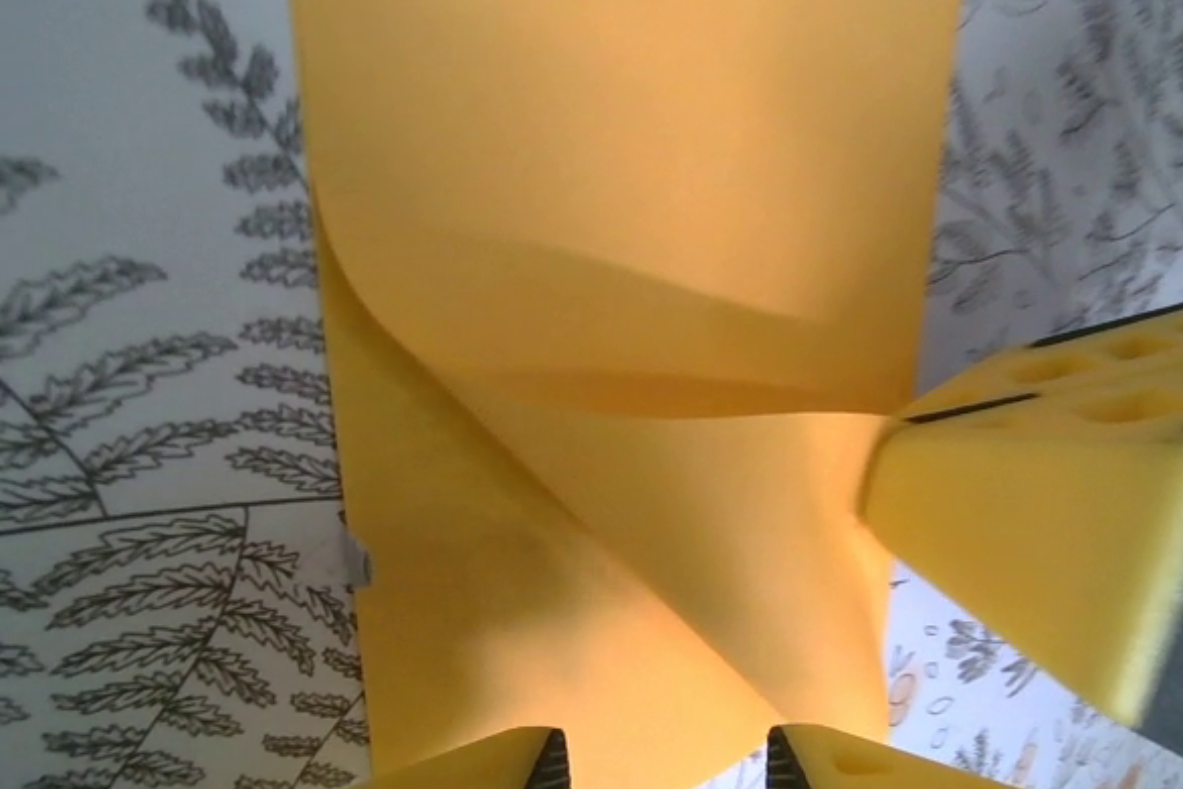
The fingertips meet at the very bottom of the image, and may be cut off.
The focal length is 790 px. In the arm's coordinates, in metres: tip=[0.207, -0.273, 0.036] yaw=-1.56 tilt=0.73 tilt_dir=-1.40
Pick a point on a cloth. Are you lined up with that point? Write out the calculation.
Cloth: at (606, 289)
Spot straight below the gripper: (566, 683)
Error right in the image ≈ 0.009 m
Error up in the image ≈ 0.053 m
Image right, in the arm's axes = (cos(yaw), sin(yaw)) = (cos(-1.56), sin(-1.56)) = (0.011, -1.000)
Image up, in the arm's axes = (-sin(yaw), cos(yaw)) = (1.000, 0.011)
Move = error right × image right + error up × image up = 0.009 × (0.011, -1.000) + 0.053 × (1.000, 0.011) = (0.053, -0.008) m
Goal = tip + move = (0.207, -0.273) + (0.053, -0.008) = (0.260, -0.281) m
Distance to move = √(0.053² + (-0.008)²) = 0.054 m
Lined up (within 0.02 m)? 0.054 ≥ 0.02, so no
